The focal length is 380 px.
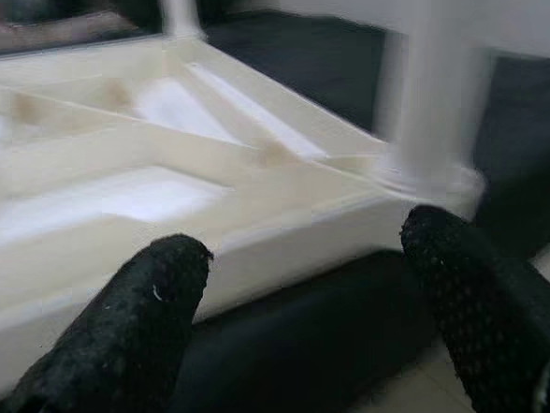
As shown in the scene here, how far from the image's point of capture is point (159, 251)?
0.084 m

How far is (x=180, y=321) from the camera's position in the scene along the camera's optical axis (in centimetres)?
8.1

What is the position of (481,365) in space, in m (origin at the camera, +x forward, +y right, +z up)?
(0.066, 0.037, -0.028)

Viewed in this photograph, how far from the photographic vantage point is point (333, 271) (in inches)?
7.95

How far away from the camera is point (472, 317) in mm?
69

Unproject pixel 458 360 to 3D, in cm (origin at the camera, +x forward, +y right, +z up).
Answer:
(7.3, 3.6, -3.0)

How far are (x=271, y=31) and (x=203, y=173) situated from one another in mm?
631

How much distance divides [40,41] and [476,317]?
1150 millimetres

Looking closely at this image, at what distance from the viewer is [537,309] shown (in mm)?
59

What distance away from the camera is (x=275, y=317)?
18.3 cm

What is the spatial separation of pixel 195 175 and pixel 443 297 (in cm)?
23.0

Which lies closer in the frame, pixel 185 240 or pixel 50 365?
pixel 50 365

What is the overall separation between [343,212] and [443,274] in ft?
0.354

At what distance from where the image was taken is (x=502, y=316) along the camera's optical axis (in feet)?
0.206

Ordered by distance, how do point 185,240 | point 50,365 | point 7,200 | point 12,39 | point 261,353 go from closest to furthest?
point 50,365 < point 185,240 < point 261,353 < point 7,200 < point 12,39

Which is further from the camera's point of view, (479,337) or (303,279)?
(303,279)

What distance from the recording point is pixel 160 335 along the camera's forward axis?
70 mm

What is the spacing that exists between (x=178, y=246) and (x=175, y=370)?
0.027 meters

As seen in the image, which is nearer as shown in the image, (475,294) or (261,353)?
(475,294)

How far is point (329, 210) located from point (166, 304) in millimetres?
122

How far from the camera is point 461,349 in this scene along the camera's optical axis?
7.2 cm

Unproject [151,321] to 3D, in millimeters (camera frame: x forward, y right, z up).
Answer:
(68, -22, -20)

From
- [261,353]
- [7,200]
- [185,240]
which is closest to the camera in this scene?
[185,240]
